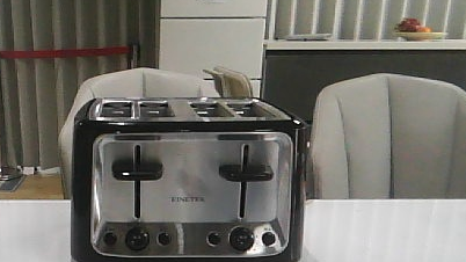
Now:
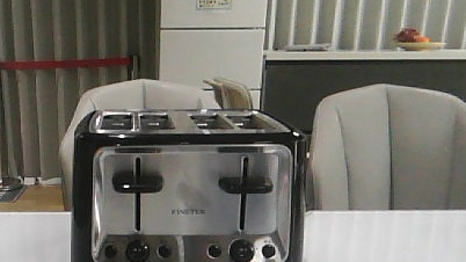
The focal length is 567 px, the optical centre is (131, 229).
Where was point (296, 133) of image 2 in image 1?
[296, 121]
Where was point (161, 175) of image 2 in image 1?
[161, 163]
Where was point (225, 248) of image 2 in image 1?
[225, 236]
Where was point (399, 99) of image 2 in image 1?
[399, 88]
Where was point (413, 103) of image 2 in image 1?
[414, 92]
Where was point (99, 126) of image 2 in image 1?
[98, 114]
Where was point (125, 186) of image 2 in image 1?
[125, 173]
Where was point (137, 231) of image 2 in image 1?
[136, 218]
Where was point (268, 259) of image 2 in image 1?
[268, 246]
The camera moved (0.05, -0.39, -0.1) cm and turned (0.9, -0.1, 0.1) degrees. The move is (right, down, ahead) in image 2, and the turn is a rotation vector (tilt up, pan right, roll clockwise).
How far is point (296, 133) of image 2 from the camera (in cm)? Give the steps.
Match in image 1: (296, 121)
Lens distortion: small
With the camera's turn undone = (296, 121) rotated by (-0.9, 0.1, -0.1) degrees = (296, 130)
Parallax in y = 130 - 133 = -3 px, too small to triangulate
Depth ~ 61.2 cm
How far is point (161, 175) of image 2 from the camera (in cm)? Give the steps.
Match in image 1: (161, 163)
Lens distortion: small
With the camera's turn undone = (161, 163) rotated by (-0.9, 0.1, -0.1) degrees = (162, 172)
Parallax in y = 172 - 175 = -3 px, too small to triangulate
Depth ~ 61.2 cm
